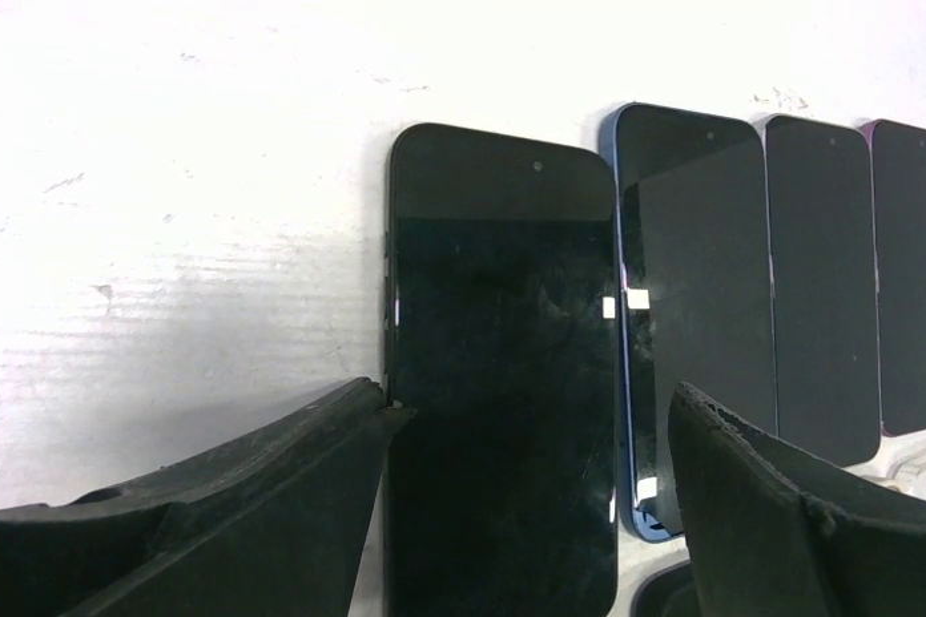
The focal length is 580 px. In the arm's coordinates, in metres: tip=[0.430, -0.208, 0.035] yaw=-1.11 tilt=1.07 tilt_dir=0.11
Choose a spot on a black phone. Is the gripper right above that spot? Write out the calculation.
Black phone: at (500, 333)
Spot straight below the gripper: (495, 389)
Gap right in the image ≈ 0.001 m
Gap up in the image ≈ 0.016 m
Image right, in the arm's axes = (cos(yaw), sin(yaw)) = (cos(-1.11), sin(-1.11)) = (0.445, -0.896)
Image up, in the arm's axes = (-sin(yaw), cos(yaw)) = (0.896, 0.445)
Move = gap right · image right + gap up · image up = 0.001 · (0.445, -0.896) + 0.016 · (0.896, 0.445) = (0.015, 0.006) m
New position = tip + move = (0.430, -0.208) + (0.015, 0.006) = (0.445, -0.202) m
Distance to move = √(0.015² + 0.006²) = 0.016 m
Lined up (within 0.02 m)? 0.016 < 0.02, so yes
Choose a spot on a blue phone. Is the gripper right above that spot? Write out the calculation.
Blue phone: at (692, 306)
Spot straight below the gripper: (495, 389)
Gap right in the image ≈ 0.073 m
Gap up in the image ≈ 0.028 m
Image right, in the arm's axes = (cos(yaw), sin(yaw)) = (cos(-1.11), sin(-1.11)) = (0.445, -0.896)
Image up, in the arm's axes = (-sin(yaw), cos(yaw)) = (0.896, 0.445)
Move = gap right · image right + gap up · image up = 0.073 · (0.445, -0.896) + 0.028 · (0.896, 0.445) = (0.058, -0.053) m
New position = tip + move = (0.430, -0.208) + (0.058, -0.053) = (0.488, -0.261) m
Distance to move = √(0.058² + (-0.053)²) = 0.079 m
Lined up (within 0.02 m)? 0.079 ≥ 0.02, so no
